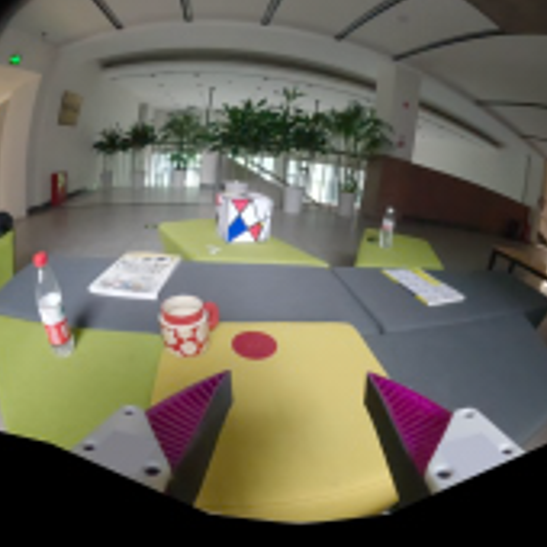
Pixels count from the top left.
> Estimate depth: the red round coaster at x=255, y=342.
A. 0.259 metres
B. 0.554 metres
B
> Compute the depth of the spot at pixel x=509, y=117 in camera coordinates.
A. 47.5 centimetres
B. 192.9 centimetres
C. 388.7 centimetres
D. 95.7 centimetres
C
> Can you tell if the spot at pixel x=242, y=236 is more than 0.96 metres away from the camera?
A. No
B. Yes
B
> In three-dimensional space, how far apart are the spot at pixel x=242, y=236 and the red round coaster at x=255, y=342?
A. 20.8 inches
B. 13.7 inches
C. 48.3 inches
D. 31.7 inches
D
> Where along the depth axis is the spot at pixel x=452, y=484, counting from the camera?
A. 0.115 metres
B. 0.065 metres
B
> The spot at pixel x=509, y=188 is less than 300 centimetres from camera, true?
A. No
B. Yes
A
